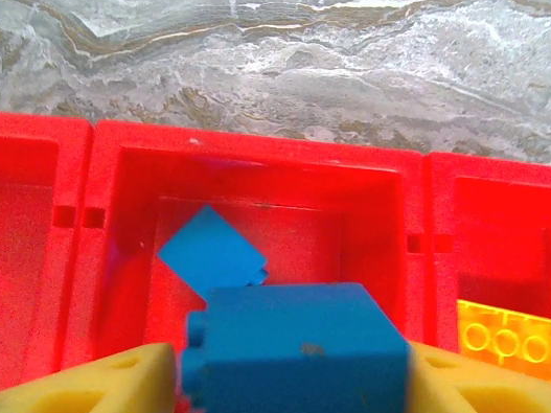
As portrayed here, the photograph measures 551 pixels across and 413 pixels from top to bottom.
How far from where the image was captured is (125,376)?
0.073 m

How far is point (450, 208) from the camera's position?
0.149m

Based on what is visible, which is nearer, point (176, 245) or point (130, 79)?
point (176, 245)

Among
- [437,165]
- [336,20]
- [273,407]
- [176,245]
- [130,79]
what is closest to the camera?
[273,407]

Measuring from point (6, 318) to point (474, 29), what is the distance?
1.020ft

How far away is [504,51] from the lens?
25.8 cm

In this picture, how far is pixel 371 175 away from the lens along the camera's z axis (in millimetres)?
153

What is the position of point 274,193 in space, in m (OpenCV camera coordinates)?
(-0.001, -0.006, 0.194)

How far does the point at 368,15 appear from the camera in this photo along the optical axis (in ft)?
0.825

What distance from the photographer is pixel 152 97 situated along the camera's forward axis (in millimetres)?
226

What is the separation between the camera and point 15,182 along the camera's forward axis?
0.200 m

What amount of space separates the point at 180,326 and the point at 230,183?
0.080 meters

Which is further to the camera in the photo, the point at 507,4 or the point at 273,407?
the point at 507,4

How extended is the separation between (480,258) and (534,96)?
0.112 meters

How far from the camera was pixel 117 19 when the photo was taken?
0.762ft

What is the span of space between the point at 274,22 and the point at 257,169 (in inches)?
5.18

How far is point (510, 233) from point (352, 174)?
5.27 inches

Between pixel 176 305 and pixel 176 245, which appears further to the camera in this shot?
pixel 176 305

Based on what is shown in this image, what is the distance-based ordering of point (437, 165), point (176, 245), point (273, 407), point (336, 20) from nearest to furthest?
point (273, 407) → point (437, 165) → point (176, 245) → point (336, 20)

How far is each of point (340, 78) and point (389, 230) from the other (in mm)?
119

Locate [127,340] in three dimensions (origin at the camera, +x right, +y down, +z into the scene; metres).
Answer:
(-0.062, 0.056, 0.169)

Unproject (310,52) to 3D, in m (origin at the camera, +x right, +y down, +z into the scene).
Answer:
(0.020, -0.091, 0.242)

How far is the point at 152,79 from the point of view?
0.749 feet
